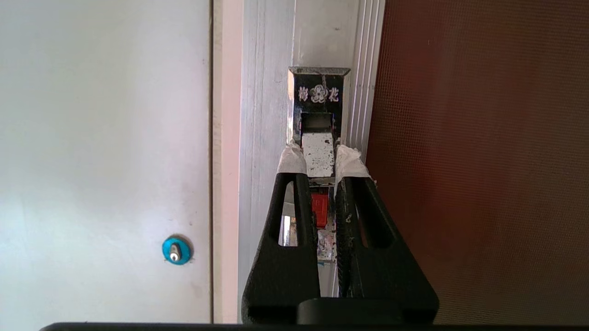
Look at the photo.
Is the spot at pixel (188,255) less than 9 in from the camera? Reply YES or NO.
NO

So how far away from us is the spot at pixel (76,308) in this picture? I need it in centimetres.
Looks like 48.8 cm.

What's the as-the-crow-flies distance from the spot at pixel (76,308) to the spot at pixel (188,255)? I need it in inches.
~9.8 in

